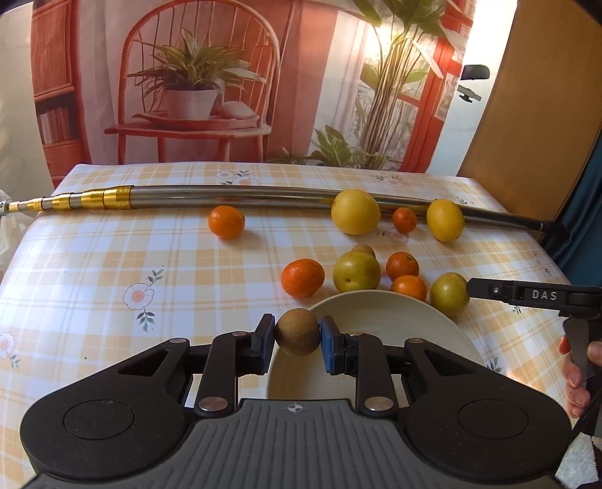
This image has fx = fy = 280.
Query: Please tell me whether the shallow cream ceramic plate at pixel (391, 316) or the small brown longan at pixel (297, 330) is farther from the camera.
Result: That would be the shallow cream ceramic plate.
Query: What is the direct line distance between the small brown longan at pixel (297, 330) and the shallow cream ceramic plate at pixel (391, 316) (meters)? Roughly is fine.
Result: Looks like 0.14 m.
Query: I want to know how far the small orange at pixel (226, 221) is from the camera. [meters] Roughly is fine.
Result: It's roughly 0.29 m from the lens.
